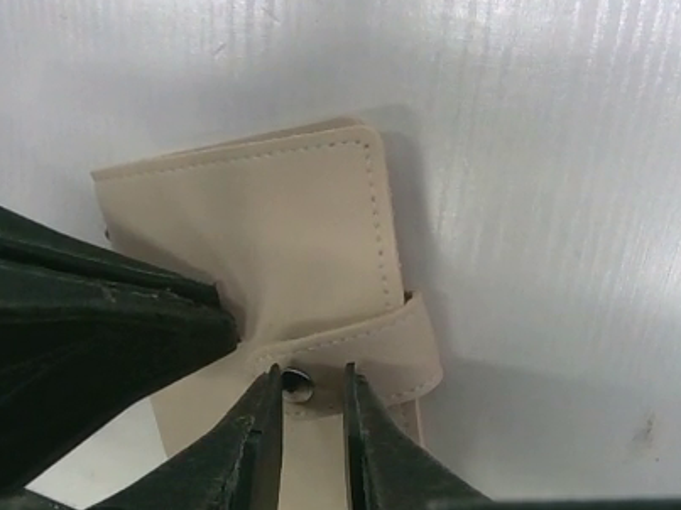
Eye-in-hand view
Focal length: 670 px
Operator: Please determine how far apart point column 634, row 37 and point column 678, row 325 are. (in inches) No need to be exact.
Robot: ~2 in
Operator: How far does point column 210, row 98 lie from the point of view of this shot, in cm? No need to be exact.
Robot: ~17 cm
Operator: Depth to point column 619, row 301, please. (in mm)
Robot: ~139 mm
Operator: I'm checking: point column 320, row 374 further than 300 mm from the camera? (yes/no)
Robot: No
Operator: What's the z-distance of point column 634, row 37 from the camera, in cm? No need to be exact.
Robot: ~13 cm
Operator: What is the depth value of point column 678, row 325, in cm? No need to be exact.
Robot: ~14 cm
